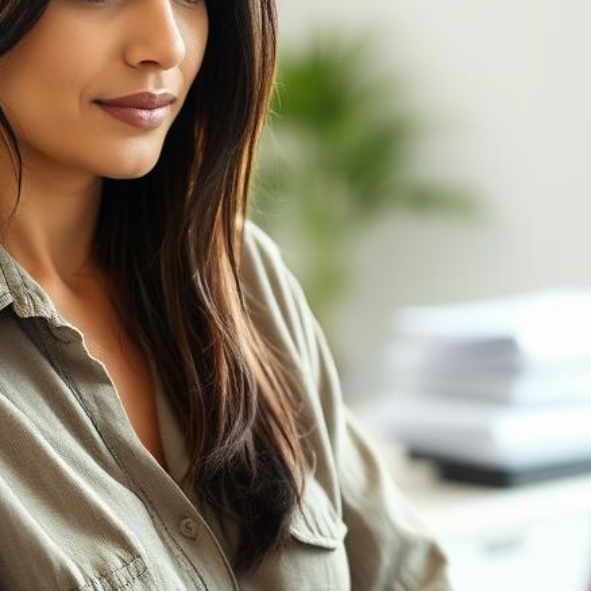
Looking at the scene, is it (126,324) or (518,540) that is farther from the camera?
(518,540)

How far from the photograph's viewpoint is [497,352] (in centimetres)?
239

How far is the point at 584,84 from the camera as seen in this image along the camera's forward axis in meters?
3.34

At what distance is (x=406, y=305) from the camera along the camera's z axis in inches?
147

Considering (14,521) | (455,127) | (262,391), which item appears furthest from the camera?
(455,127)

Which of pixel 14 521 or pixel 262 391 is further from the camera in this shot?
pixel 262 391

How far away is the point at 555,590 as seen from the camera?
7.93ft

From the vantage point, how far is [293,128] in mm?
3705

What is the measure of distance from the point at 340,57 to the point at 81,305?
85.5 inches

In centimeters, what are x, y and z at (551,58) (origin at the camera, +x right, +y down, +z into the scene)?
(45, -42, 340)

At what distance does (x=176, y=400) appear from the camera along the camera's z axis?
1508 millimetres

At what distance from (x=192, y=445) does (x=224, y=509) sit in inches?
2.3

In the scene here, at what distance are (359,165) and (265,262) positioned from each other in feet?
6.46

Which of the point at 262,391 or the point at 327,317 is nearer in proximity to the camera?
the point at 262,391

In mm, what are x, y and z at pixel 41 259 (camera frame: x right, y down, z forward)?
(-198, -28, 1491)

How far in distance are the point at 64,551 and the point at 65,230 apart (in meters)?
0.33

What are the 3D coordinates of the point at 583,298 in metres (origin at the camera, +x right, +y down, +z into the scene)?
(0.38, 0.00, 2.55)

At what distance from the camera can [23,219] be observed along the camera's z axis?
1.47 m

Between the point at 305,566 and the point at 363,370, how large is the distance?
2.40 metres

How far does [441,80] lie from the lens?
358 centimetres

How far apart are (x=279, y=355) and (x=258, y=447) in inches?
5.6

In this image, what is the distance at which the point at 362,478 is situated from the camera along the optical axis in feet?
5.29

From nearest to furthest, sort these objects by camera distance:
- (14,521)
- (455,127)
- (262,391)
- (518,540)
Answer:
(14,521), (262,391), (518,540), (455,127)
